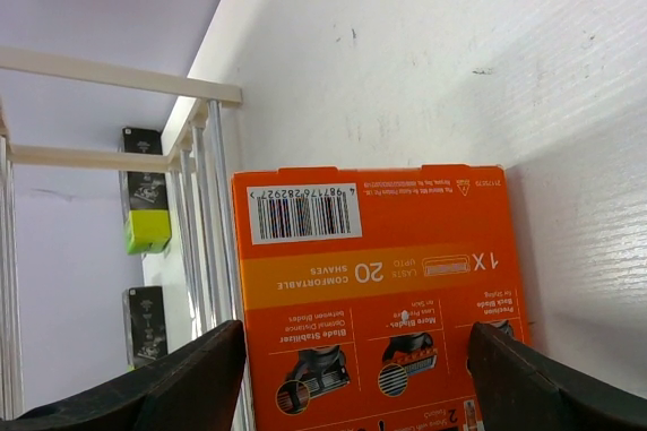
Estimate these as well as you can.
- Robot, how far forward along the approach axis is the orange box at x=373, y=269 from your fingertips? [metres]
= 0.010
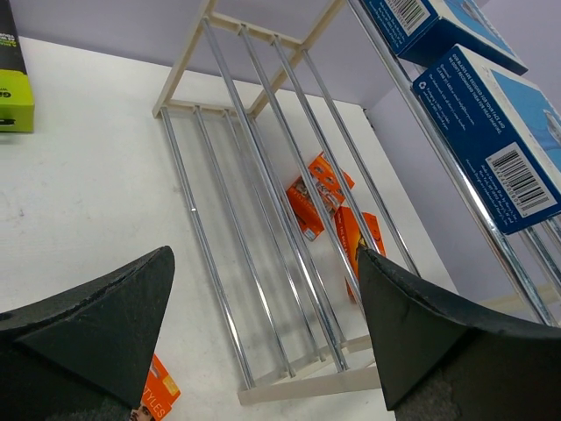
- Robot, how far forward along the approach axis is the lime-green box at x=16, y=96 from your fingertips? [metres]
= 0.263
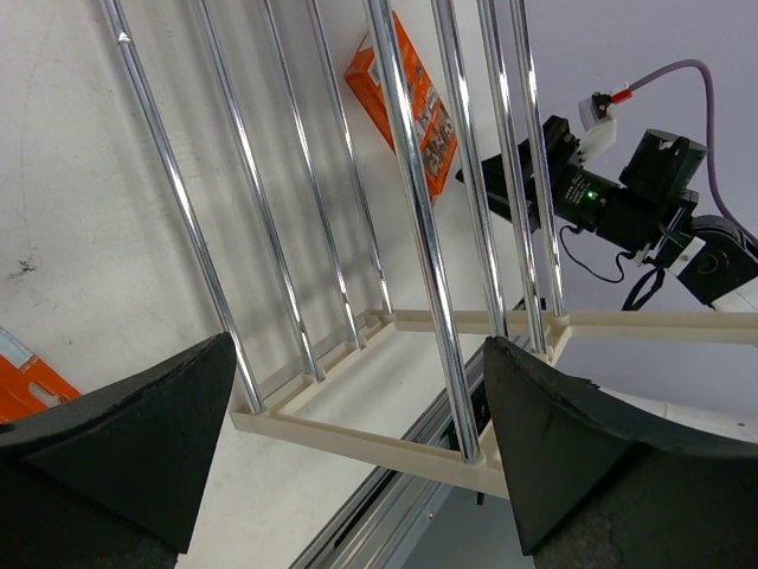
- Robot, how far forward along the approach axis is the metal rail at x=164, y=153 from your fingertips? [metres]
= 0.157
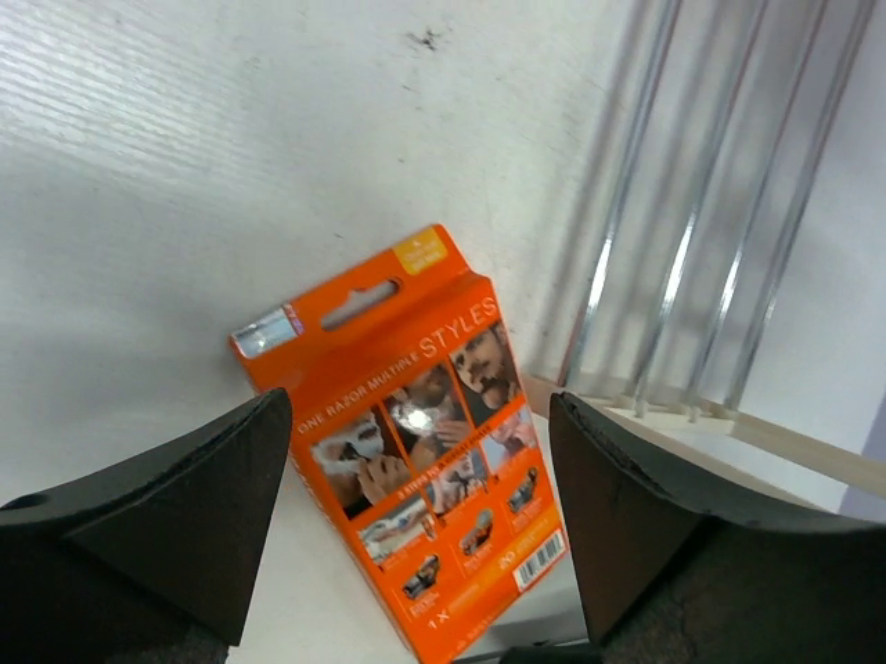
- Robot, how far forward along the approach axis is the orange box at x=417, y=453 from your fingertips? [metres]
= 0.022
